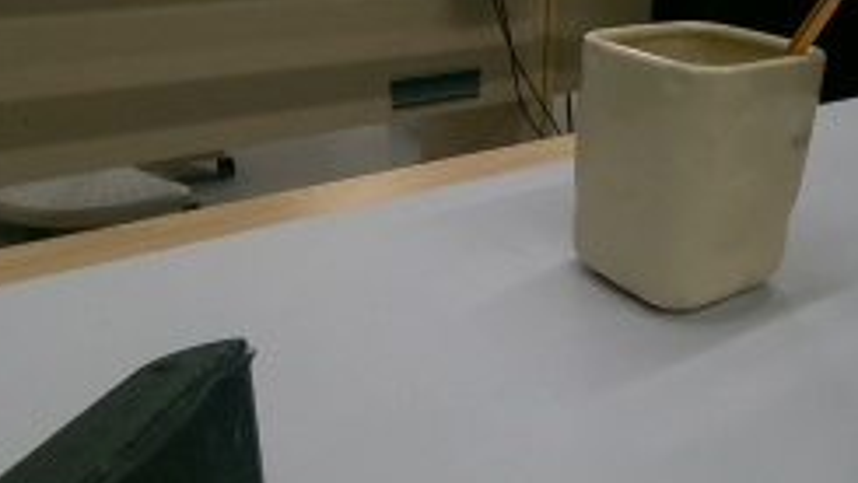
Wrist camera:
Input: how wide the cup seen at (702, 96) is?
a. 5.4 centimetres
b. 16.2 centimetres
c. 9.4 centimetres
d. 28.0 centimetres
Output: c. 9.4 centimetres
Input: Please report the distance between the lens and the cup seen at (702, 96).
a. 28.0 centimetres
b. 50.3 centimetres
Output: a. 28.0 centimetres
